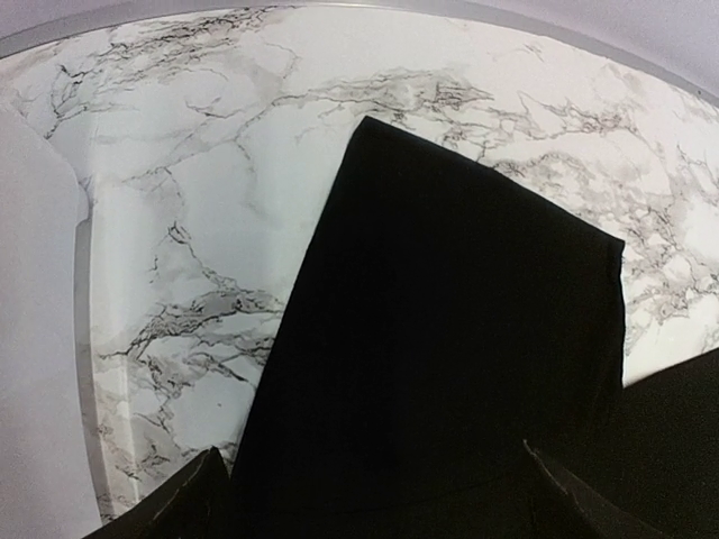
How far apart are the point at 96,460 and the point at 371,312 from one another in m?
0.183

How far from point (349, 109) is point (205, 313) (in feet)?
0.443

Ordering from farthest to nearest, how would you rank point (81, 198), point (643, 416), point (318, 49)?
1. point (643, 416)
2. point (318, 49)
3. point (81, 198)

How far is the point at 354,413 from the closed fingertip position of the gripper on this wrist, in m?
0.094

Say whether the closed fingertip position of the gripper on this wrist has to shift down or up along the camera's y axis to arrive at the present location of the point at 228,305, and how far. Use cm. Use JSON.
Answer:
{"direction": "up", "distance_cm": 3.9}

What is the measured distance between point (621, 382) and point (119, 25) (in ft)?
1.385

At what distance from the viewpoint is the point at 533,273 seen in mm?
207

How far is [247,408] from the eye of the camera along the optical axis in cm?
18.0

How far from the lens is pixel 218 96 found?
0.186m

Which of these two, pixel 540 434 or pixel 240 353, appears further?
pixel 540 434

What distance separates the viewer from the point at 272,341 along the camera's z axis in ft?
0.604

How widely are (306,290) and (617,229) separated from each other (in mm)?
213

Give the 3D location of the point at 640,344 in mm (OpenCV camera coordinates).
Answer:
(200, 49, 224)

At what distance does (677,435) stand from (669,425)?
0.022m

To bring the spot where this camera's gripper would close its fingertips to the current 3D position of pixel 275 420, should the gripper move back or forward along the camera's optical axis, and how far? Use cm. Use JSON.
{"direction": "forward", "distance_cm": 8.6}

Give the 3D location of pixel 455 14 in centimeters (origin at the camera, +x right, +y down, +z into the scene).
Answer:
(6.2, -18.4, 21.6)

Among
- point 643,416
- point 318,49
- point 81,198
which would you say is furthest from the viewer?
point 643,416

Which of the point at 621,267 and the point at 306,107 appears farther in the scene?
the point at 621,267

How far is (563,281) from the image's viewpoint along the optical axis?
211mm

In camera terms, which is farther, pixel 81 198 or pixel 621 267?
pixel 621 267

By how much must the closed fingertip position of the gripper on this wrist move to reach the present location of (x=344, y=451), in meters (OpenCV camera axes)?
(-0.013, 0.038, 0.090)

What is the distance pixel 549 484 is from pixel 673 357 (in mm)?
260

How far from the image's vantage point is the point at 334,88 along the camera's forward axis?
19.8 centimetres

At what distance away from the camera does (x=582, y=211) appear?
22.0 centimetres

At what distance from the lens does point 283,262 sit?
187mm

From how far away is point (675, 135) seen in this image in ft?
0.817

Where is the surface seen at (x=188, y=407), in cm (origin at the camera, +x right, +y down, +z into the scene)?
(-9.3, 6.7, 17.4)
